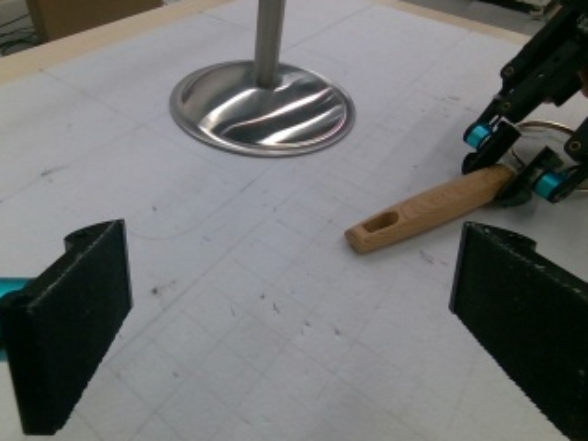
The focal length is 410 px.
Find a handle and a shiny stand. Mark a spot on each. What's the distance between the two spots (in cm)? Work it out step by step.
Handle: pixel (449, 200), depth ~ 23.5 cm
Shiny stand: pixel (261, 108), depth ~ 31.5 cm
Gap across the image ~ 13.2 cm
Depth gap = 31.5 - 23.5 = 8.0 cm
Distance = sqrt(gap across the image**2 + depth gap**2) = sqrt(13.2**2 + 8.0**2) = 15.4 cm
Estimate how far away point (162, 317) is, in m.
0.19
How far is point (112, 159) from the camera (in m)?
0.27
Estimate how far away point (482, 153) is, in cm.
26.3
